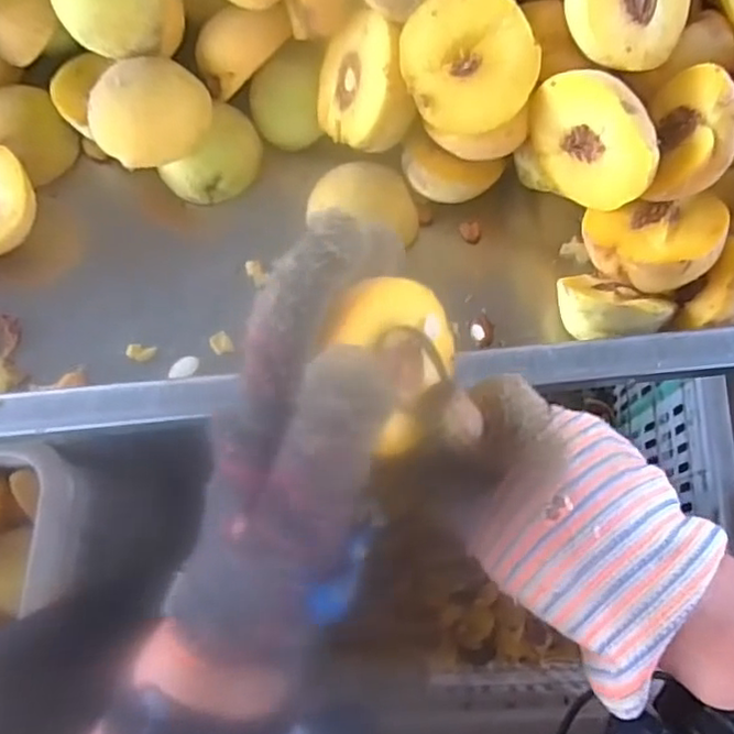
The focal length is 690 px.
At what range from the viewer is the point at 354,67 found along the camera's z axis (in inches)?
15.42

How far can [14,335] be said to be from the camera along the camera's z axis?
431 millimetres

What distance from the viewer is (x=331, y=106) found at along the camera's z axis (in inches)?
16.22

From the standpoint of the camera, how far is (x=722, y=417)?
50.0cm

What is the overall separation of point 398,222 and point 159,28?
0.168 m

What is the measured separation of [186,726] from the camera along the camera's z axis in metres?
0.243

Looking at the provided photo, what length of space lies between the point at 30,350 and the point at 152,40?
0.189 meters

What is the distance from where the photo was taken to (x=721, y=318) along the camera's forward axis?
34.1cm

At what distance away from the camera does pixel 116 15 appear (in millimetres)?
393

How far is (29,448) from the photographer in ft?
1.787

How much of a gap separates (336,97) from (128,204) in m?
0.150

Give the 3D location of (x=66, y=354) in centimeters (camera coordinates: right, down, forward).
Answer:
(-16.8, -0.5, 42.3)

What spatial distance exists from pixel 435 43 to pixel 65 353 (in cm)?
26.8

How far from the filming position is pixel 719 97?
1.041ft

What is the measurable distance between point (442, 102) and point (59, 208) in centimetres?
25.3

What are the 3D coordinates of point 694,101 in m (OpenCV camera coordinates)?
(0.166, -0.132, 0.330)

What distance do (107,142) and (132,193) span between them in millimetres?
48

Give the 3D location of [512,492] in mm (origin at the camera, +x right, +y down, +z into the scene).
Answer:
(57, 48, 253)
